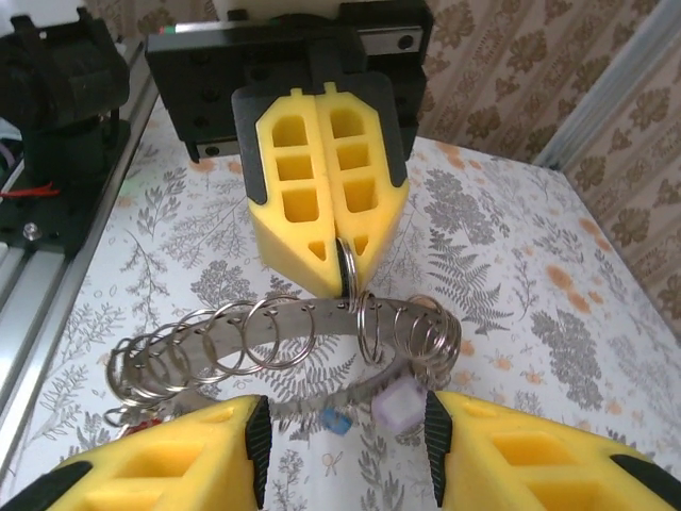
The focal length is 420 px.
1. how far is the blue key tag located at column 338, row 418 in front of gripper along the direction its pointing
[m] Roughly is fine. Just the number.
0.18
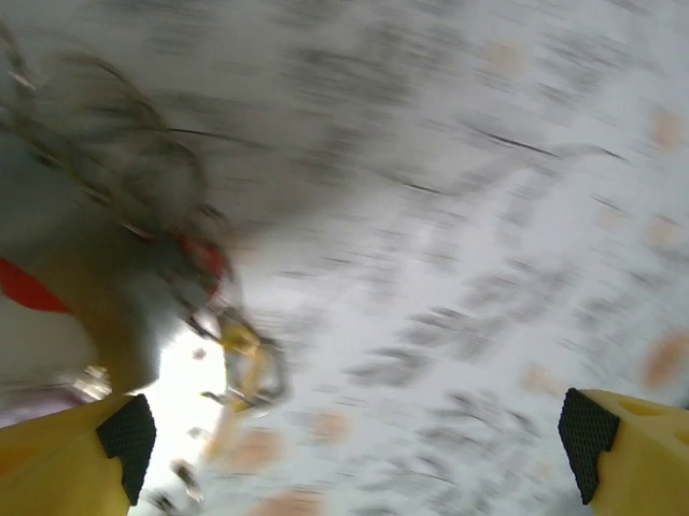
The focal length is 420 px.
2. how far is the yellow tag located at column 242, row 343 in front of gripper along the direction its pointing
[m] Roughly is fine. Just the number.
0.03
